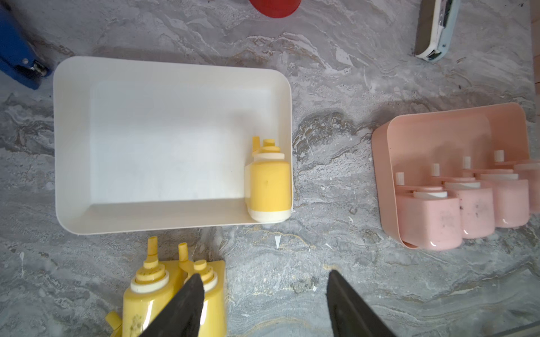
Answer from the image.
Compared to 0.44 m, is the white box at (172, 68) wider? Answer: nope
Estimate the camera's range to the white box at (172, 68). Answer: 0.227 m
